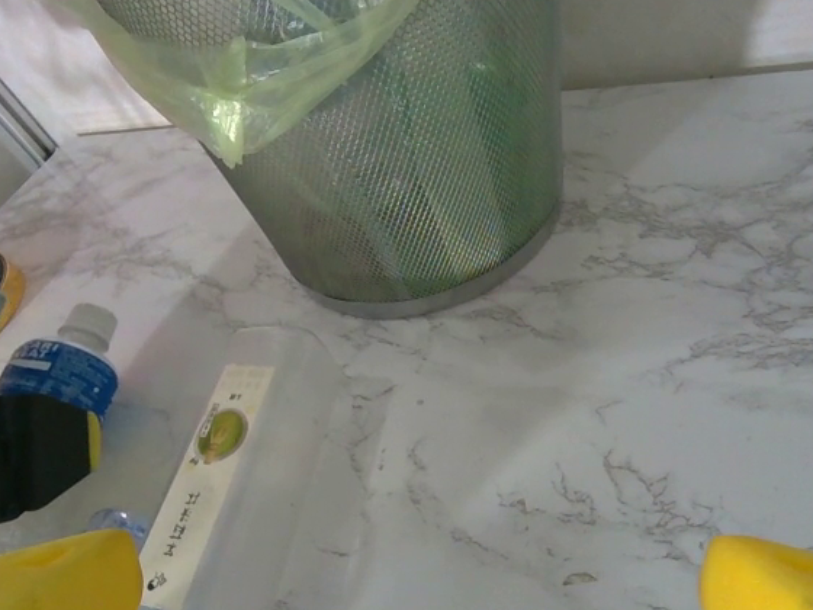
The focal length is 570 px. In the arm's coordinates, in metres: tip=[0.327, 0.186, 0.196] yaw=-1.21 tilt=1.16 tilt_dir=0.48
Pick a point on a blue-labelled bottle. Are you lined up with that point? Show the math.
Blue-labelled bottle: at (66, 368)
Spot straight below the gripper: below the image
Error right in the image ≈ -0.245 m
Error up in the image ≈ 0.170 m
Image right, in the arm's axes = (cos(yaw), sin(yaw)) = (cos(-1.21), sin(-1.21)) = (0.353, -0.936)
Image up, in the arm's axes = (-sin(yaw), cos(yaw)) = (0.936, 0.353)
Move = error right × image right + error up × image up = -0.245 × (0.353, -0.936) + 0.170 × (0.936, 0.353) = (0.073, 0.289) m
Goal = tip + move = (0.327, 0.186) + (0.073, 0.289) = (0.400, 0.475) m
Length of the move = √(0.073² + 0.289²) = 0.298 m
Lined up (within 0.02 m)? 0.298 ≥ 0.02, so no
